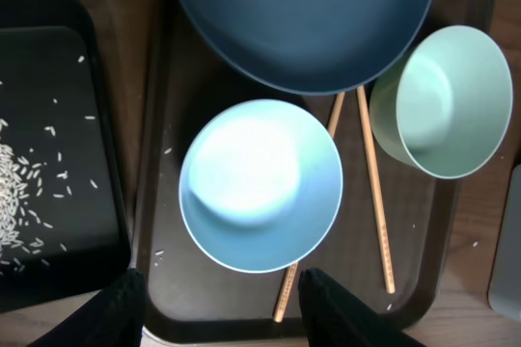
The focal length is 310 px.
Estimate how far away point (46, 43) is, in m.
0.210
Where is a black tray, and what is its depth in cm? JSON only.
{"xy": [23, 39], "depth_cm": 20.6}
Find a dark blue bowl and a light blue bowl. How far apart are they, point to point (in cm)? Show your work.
Dark blue bowl: pixel (313, 46), depth ≈ 25.4 cm
Light blue bowl: pixel (261, 173), depth ≈ 25.9 cm
Offset in the image plane ≈ 11.1 cm
Depth offset = 25.9 - 25.4 = 0.5 cm
Straight-line distance = √(offset in the image plane² + depth offset²) = √(11.1² + 0.5²) = 11.1 cm
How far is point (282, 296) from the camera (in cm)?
27.9
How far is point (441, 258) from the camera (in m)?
0.307
